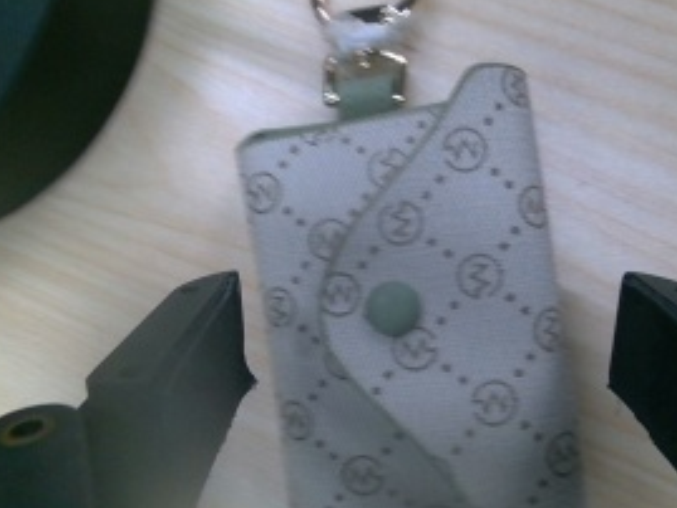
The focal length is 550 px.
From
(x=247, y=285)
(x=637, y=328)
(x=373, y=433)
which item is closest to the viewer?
(x=637, y=328)

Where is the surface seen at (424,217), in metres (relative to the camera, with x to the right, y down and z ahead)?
(0.016, -0.007, 0.103)

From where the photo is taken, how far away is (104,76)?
0.14 m

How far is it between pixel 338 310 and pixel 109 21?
86mm

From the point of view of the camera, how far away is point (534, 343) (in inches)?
3.97

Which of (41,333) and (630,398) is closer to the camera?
(630,398)

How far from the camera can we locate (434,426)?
3.96 inches

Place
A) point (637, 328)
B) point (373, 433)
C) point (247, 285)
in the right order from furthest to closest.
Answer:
point (247, 285)
point (373, 433)
point (637, 328)

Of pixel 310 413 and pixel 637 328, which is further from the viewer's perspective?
pixel 310 413

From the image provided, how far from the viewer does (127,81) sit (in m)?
0.14

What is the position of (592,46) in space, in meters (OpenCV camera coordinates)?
(0.058, -0.047, 0.121)

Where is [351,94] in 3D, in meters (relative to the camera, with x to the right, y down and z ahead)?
(0.003, -0.035, 0.122)

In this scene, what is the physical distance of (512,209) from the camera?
0.335 ft

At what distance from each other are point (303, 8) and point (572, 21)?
2.49 inches

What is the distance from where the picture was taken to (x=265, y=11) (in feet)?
0.45

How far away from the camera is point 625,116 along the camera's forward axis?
0.12m

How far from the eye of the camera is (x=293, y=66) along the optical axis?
135 millimetres

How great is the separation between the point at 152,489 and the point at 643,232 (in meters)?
0.11

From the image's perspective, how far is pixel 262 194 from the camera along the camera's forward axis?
11.7 cm

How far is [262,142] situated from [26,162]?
0.195 feet

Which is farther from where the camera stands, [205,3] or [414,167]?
[205,3]
